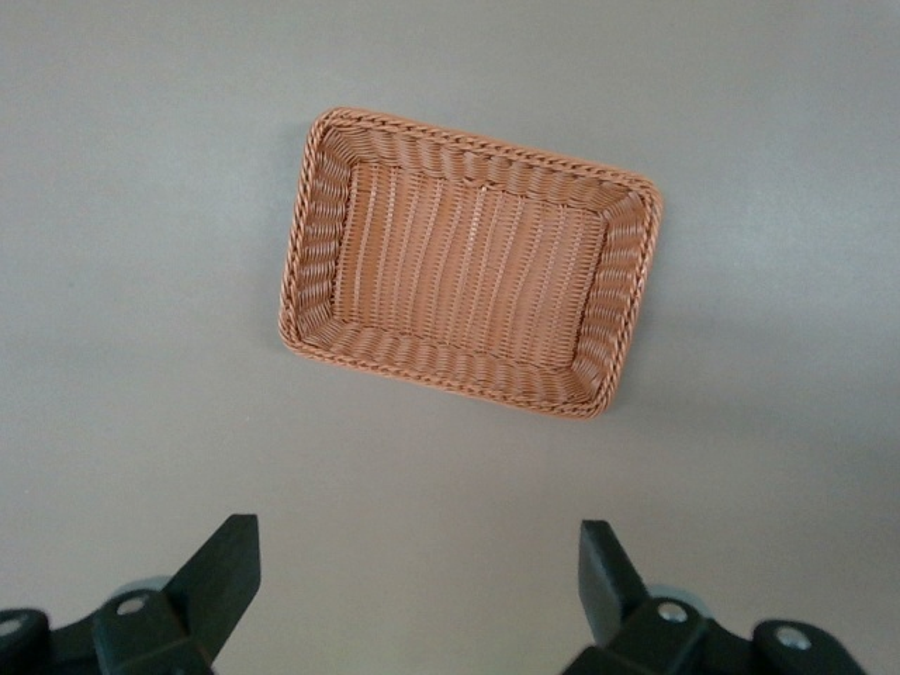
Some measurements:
to reach the yellow woven tray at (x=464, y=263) the gripper should move how much each direction in its frame
Answer in centimetres. Roughly is fine.
Answer: right: 2 centimeters, up: 11 centimeters, forward: 43 centimeters
